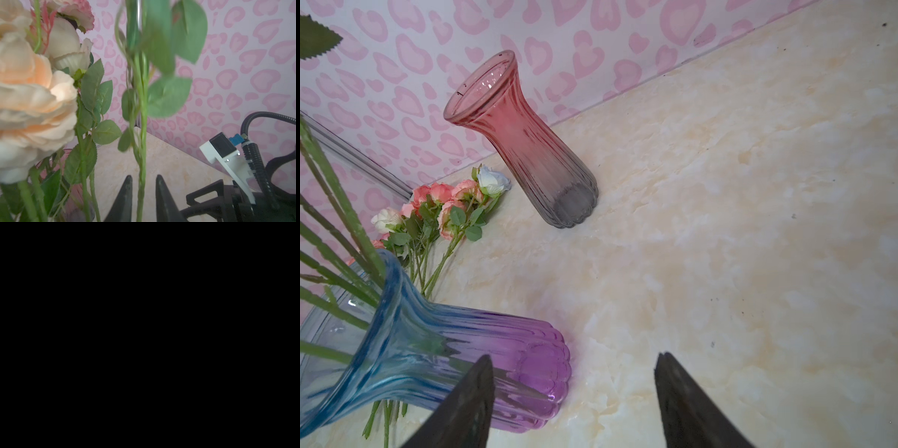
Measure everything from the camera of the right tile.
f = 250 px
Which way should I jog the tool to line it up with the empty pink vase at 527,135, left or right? left
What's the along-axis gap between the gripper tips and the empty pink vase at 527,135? ~24.7 cm
